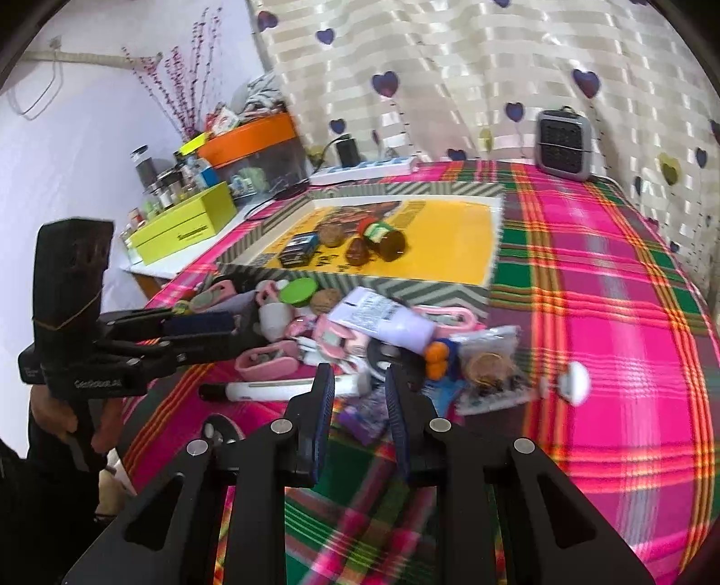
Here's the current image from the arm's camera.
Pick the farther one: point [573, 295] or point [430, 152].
point [430, 152]

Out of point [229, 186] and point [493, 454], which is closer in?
point [493, 454]

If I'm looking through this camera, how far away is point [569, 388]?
around 114 millimeters

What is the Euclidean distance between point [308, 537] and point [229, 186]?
around 819 millimeters

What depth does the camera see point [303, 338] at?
around 199 millimeters

